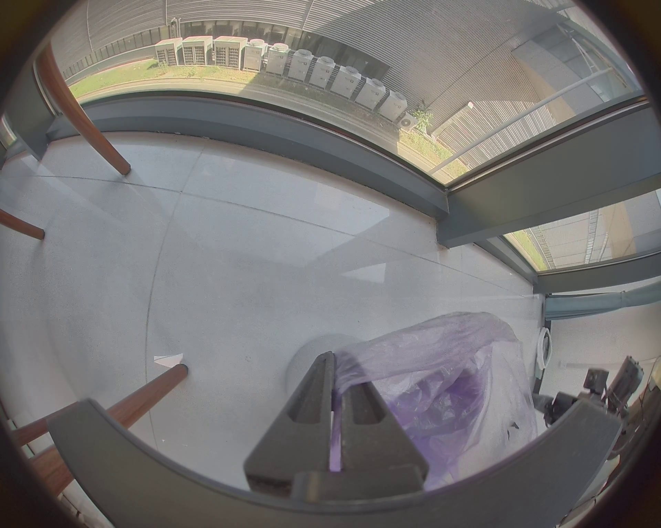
How far off is the spot at pixel x=167, y=255 from whoever took this picture?
(A) 693 mm (B) 244 mm (C) 411 mm
(B)
How far off is the spot at pixel x=334, y=237 from whoever took this picture?
(A) 824 mm (B) 359 mm (C) 237 mm (D) 544 mm
(B)
How far off is the spot at pixel x=483, y=170 from whoever took this picture?
(A) 329 mm (B) 554 mm
(A)
How far off is the spot at pixel x=356, y=331 from whoever took this picture?
(A) 351 mm (B) 557 mm
(A)
How far off is the spot at pixel x=256, y=349 from whoever took this picture?
(A) 157 mm (B) 279 mm
(B)
How far off is the spot at pixel x=261, y=378 from whoever took this picture?
(A) 445 mm (B) 1172 mm (C) 274 mm (D) 722 mm
(C)
